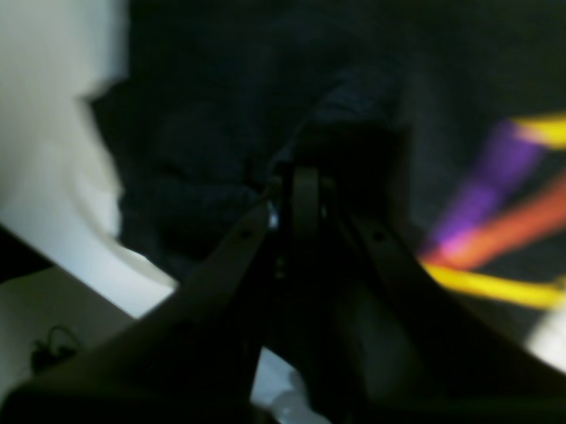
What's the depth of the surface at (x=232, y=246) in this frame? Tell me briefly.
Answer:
8.2 cm, roughly.
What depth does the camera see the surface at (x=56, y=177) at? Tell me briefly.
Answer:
Maybe 24.8 cm.
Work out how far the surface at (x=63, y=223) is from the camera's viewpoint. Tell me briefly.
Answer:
Roughly 26.1 cm.
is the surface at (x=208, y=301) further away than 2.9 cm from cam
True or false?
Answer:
True.
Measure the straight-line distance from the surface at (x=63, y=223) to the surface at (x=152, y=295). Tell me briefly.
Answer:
About 9.3 cm.
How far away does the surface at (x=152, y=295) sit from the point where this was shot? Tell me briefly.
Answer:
Close to 24.0 cm.
